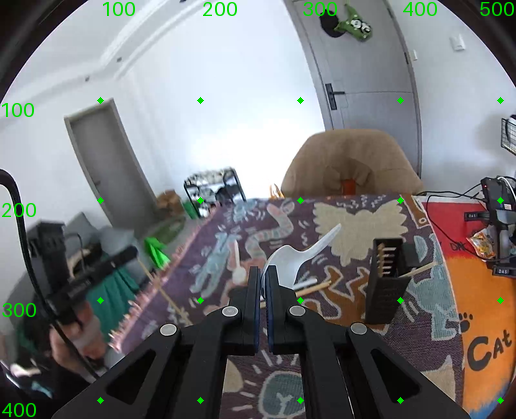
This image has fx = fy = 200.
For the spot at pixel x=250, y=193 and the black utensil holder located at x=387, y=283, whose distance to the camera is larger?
The spot at pixel x=250, y=193 sits farther back.
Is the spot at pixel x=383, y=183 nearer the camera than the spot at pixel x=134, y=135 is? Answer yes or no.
Yes.
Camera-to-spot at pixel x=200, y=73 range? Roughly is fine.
It's 1.5 m away.
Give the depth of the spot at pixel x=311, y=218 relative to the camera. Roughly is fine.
0.5 m.
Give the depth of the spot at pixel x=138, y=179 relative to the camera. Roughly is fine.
It's about 2.4 m away.
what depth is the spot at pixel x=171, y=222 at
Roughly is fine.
Around 2.6 m.
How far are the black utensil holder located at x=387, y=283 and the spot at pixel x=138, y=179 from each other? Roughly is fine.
Approximately 3.0 m.
